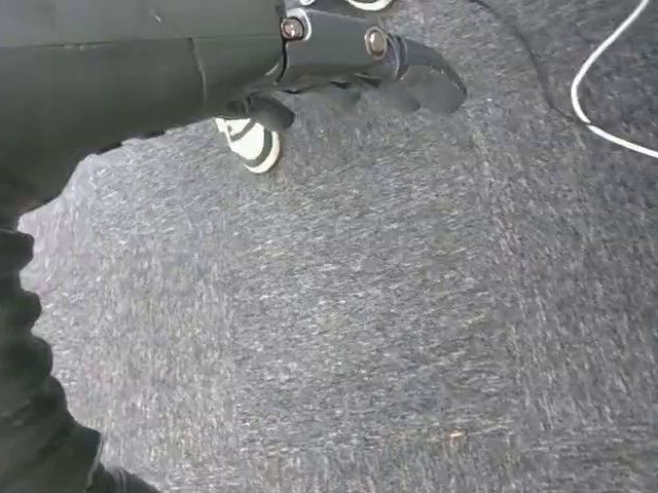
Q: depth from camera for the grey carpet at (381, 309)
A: Around 63.5 cm
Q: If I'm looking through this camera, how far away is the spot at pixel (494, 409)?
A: Around 52.1 cm
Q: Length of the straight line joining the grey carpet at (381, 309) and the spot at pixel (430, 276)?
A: Around 8.5 cm
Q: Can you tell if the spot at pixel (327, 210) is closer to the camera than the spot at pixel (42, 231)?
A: Yes
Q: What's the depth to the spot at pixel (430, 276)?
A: Around 61.3 cm
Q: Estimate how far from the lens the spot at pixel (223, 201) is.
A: Around 86.0 cm
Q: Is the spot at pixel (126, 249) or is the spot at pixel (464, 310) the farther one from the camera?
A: The spot at pixel (126, 249)
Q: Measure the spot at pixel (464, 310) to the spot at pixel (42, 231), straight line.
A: Around 107.0 cm
